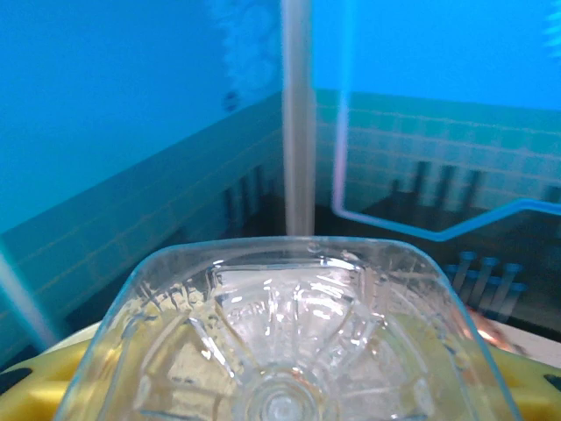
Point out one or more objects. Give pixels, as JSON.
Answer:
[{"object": "clear square-based plastic bottle", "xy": [280, 351]}]

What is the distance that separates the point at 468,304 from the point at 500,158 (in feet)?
1.032

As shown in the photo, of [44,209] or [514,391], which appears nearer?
[514,391]

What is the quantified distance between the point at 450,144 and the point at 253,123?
32.0 centimetres

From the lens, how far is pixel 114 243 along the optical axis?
14.48 inches

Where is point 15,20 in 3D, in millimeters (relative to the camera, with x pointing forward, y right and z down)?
(245, -192, -137)

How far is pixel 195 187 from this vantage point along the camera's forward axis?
0.460 m

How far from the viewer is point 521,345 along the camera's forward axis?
610mm

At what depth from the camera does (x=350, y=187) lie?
683mm

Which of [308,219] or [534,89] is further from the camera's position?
[308,219]

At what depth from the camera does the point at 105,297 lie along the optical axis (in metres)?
0.375

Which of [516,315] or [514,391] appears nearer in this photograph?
[514,391]

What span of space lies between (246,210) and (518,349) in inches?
20.40

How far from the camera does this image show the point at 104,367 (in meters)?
0.066

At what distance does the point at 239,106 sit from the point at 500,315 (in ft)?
2.049

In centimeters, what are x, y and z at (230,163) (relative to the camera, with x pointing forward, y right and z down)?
(51.9, -7.5, -7.0)

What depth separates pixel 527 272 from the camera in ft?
1.944

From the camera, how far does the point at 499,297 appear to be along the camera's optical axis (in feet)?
2.103
